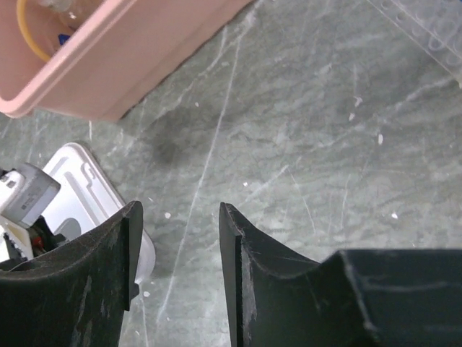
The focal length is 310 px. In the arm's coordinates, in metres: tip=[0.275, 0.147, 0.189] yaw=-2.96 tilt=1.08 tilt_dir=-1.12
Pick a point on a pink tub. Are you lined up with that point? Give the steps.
Pink tub: at (141, 35)
Going straight down, the gripper lands at: (268, 215)
Error right in the picture: about -0.087 m
Error up in the picture: about 0.160 m
Picture right, in the arm's axes = (cos(yaw), sin(yaw)) = (cos(-2.96), sin(-2.96)) = (-0.984, -0.181)
Picture up, in the arm's axes = (-sin(yaw), cos(yaw)) = (0.181, -0.984)
Move = error right * picture right + error up * picture up = -0.087 * (-0.984, -0.181) + 0.160 * (0.181, -0.984) = (0.115, -0.142) m
Target = tip + move = (0.275, 0.147) + (0.115, -0.142) = (0.390, 0.005) m
Length of the move = sqrt(0.115^2 + (-0.142)^2) = 0.183 m
Lined up (within 0.02 m)? 0.183 >= 0.02, so no
